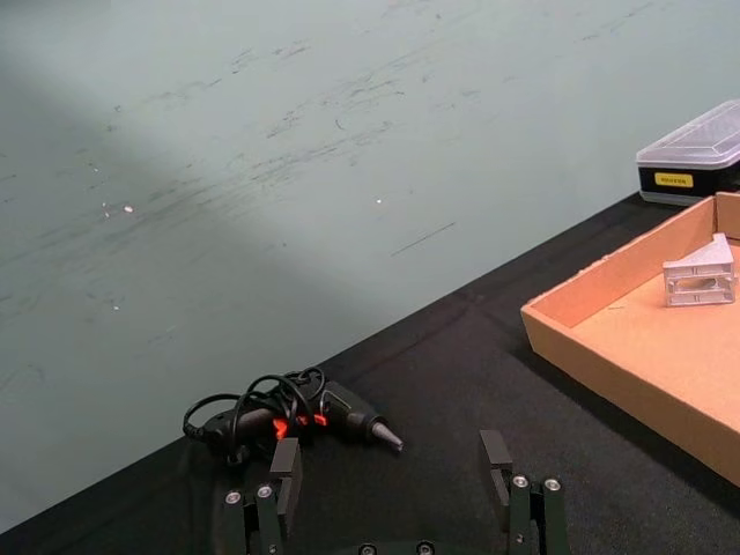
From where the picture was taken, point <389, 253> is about 72 centimeters away.
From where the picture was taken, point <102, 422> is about 67 centimeters away.
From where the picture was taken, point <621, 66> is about 75 centimeters away.
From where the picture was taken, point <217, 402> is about 71 centimeters away.
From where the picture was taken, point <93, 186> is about 57 centimeters away.
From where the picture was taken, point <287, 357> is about 73 centimeters away.
